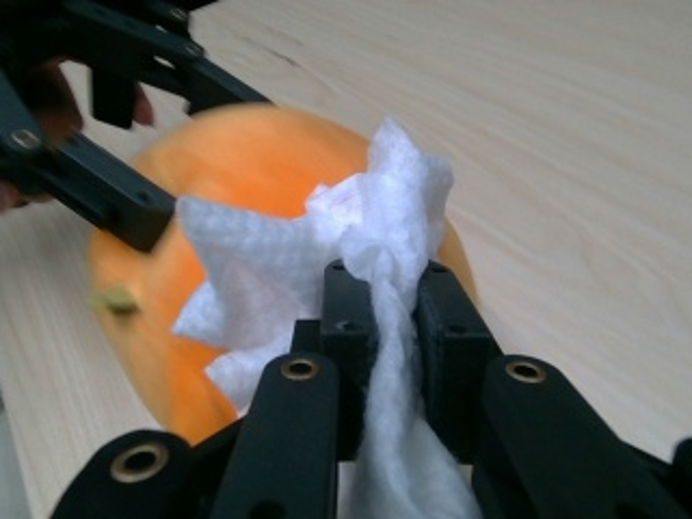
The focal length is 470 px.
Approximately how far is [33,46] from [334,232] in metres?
0.14

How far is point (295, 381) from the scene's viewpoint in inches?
2.63

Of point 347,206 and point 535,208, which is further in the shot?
point 535,208

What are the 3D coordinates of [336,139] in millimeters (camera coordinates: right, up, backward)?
(-3, 38, -150)

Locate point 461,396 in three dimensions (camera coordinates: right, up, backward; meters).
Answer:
(0.019, -0.022, -0.076)

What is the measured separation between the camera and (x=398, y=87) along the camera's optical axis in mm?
339

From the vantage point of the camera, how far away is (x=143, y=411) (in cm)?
19.0

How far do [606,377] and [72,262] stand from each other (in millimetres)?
264

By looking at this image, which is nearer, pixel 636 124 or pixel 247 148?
pixel 247 148

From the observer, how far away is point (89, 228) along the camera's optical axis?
27.4 cm

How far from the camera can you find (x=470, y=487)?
73mm

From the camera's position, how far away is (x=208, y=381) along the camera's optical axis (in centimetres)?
11.2

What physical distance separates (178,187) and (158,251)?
2.1 centimetres

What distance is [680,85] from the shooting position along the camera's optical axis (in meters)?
0.30

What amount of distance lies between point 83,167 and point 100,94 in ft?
0.29

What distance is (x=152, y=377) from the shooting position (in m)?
0.12

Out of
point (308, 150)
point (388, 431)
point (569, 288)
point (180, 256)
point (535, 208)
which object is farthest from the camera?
point (535, 208)

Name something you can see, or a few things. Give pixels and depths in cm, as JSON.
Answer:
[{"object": "bunched white wipe", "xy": [355, 249], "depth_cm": 9.9}]
